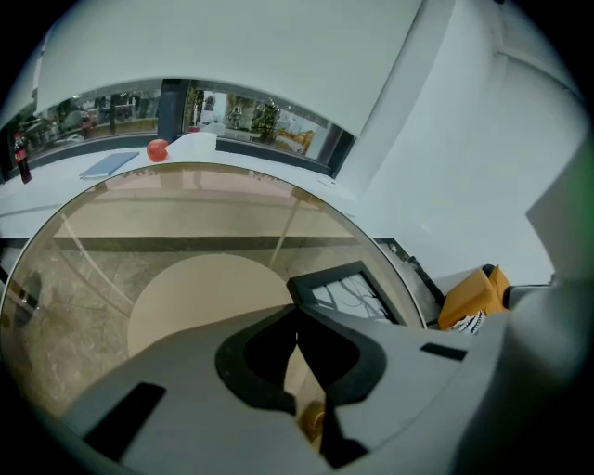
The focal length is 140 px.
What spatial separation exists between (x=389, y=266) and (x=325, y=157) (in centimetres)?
90.8

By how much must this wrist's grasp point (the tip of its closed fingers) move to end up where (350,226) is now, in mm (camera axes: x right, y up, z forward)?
(109, 78, 185)

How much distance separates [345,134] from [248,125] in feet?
1.887

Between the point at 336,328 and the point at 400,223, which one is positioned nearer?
the point at 336,328

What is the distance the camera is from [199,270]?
1.029 feet

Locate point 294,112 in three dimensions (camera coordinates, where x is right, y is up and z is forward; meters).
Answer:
(-0.011, 0.730, 0.657)

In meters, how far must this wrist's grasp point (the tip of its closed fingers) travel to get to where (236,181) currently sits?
0.306

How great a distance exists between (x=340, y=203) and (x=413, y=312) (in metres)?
0.584

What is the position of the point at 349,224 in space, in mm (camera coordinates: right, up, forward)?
(116, 29, 296)

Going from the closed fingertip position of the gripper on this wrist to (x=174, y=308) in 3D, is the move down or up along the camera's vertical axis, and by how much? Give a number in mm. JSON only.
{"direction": "down", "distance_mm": 104}

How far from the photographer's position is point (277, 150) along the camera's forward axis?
2.255 ft

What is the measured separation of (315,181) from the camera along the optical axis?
0.664 metres

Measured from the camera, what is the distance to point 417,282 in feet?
3.597

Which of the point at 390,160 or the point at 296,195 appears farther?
the point at 390,160

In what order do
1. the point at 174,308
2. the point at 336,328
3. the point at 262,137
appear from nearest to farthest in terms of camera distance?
the point at 336,328 < the point at 174,308 < the point at 262,137

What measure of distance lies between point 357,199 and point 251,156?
59.6cm

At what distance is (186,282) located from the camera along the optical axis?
0.928 feet

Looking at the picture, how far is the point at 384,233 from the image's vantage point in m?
1.170

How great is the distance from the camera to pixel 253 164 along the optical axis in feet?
1.793

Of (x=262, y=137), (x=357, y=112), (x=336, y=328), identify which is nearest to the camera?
(x=336, y=328)

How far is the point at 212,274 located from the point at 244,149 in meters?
0.591

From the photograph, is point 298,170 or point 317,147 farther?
point 317,147

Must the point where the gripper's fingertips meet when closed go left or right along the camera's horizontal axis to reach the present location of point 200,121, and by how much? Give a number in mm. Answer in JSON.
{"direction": "left", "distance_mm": 502}

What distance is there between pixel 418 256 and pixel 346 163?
1.234 metres

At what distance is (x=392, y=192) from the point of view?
0.766 meters

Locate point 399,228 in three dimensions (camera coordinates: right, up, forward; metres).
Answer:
(1.047, 0.095, 1.242)

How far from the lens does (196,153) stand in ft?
1.178
